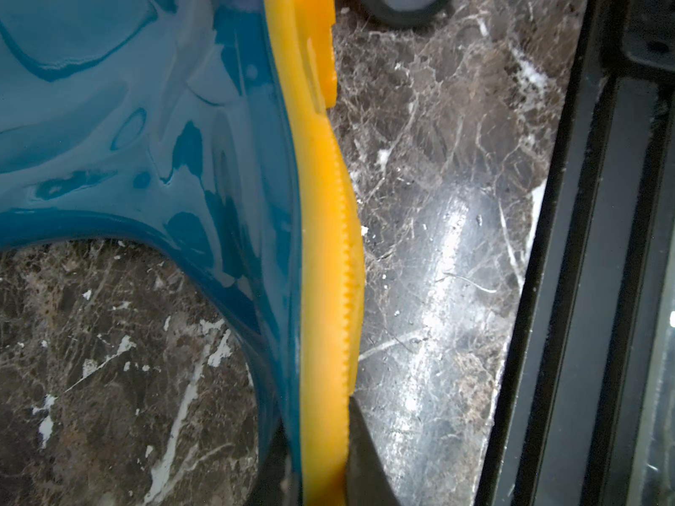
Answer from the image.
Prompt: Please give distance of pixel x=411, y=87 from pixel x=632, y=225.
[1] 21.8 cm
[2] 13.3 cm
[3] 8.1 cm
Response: [2]

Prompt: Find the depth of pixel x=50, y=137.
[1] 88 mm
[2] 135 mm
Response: [2]

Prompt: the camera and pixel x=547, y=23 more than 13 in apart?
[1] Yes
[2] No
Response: [2]

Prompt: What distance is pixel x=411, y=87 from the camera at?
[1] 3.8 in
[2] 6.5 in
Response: [2]

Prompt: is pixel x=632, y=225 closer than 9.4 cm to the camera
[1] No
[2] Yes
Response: [1]

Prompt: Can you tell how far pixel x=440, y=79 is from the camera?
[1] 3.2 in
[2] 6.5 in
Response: [2]

